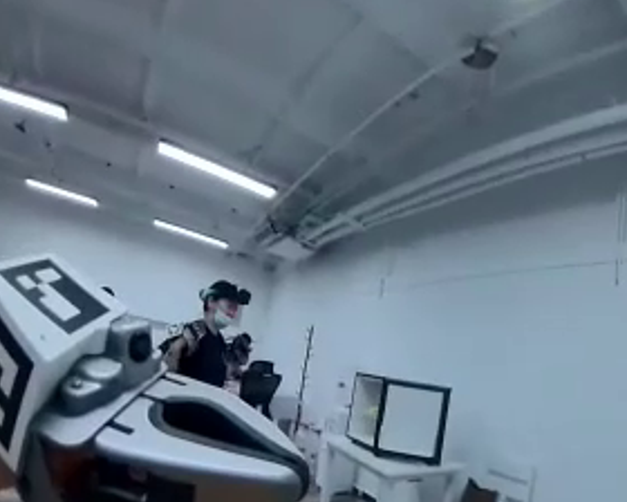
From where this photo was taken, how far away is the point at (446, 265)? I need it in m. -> 2.84 m
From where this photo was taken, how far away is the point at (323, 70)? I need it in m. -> 3.25 m
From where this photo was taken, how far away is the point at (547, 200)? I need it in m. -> 2.13 m
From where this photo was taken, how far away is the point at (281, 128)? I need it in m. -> 4.15 m
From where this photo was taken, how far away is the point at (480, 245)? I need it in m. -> 2.56 m
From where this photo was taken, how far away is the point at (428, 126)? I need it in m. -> 3.02 m
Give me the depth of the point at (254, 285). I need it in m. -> 6.90 m
